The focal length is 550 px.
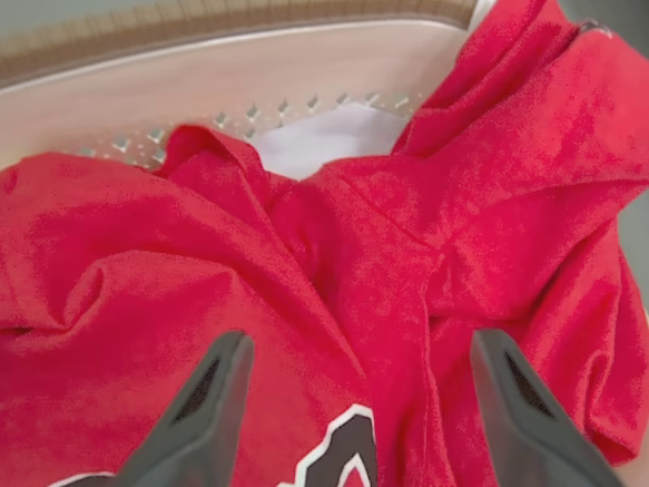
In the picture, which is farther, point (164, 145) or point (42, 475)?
point (164, 145)

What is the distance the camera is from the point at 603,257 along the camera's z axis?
17.8 cm

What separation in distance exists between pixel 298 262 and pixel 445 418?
0.077 meters

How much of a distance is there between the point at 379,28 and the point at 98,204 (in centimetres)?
12.0

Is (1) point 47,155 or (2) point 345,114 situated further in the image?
(2) point 345,114

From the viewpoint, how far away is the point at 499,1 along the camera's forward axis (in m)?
0.190

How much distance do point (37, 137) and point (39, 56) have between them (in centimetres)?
3.3

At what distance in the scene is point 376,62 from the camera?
225mm

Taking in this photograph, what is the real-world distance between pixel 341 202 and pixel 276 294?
0.136 ft

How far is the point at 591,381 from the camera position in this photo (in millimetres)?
174

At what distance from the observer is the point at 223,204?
0.194m

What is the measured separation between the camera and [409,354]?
0.594 ft

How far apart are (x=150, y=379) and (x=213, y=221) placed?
0.055 m

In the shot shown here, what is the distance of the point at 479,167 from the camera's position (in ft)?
0.576

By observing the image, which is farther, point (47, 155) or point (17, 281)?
point (47, 155)

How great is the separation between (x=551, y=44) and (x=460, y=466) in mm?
148

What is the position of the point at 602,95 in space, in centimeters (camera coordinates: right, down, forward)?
(8.7, -4.6, 17.0)

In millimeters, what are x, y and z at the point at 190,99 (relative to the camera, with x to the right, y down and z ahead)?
(-50, -54, 215)

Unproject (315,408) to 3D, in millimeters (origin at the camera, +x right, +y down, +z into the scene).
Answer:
(-2, 47, 152)

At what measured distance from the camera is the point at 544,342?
174mm

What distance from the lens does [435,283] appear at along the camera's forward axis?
18.5cm

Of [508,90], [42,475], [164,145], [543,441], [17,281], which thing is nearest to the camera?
[543,441]

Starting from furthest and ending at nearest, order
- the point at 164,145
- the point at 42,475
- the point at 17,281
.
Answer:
the point at 164,145, the point at 17,281, the point at 42,475
